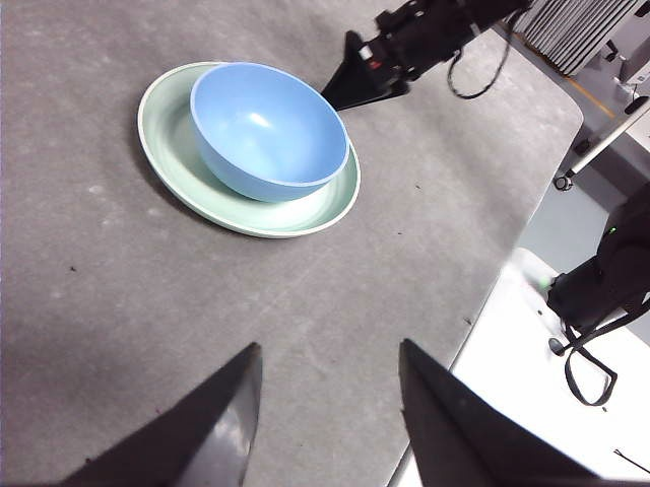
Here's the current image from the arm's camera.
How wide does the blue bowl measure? Roughly 5.2 in
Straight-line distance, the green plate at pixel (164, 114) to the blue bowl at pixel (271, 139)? Roughly 3.9 in
